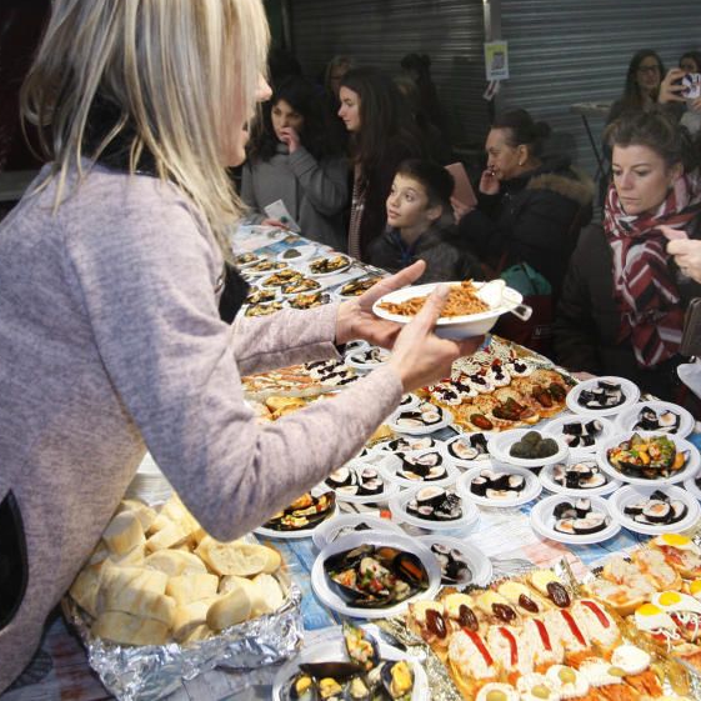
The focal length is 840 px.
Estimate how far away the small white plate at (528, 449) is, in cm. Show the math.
Edge pixels: (489, 440), (566, 456)
True size ≈ 20.4 cm
Apparent size = √((566 − 489)² + (456 − 440)²) = 79 px
Depth = focal length × true size ÷ apparent size = 840 × 20.4 ÷ 79 = 216.9 cm
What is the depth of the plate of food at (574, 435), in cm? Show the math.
Edge pixels: (542, 428), (612, 435)
True size ≈ 19.2 cm
Apparent size = √((612 − 542)² + (435 − 428)²) = 70 px
Depth = focal length × true size ÷ apparent size = 840 × 19.2 ÷ 70 = 230.4 cm
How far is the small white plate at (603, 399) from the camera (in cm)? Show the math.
Edge pixels: (566, 397), (640, 397)
True size ≈ 21.7 cm
Apparent size = 640 − 566 = 74 px
Depth = focal length × true size ÷ apparent size = 840 × 21.7 ÷ 74 = 246.3 cm
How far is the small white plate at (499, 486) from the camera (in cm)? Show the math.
Edge pixels: (457, 486), (541, 487)
True size ≈ 20.3 cm
Apparent size = √((541 − 457)² + (487 − 486)²) = 84 px
Depth = focal length × true size ÷ apparent size = 840 × 20.3 ÷ 84 = 203.0 cm
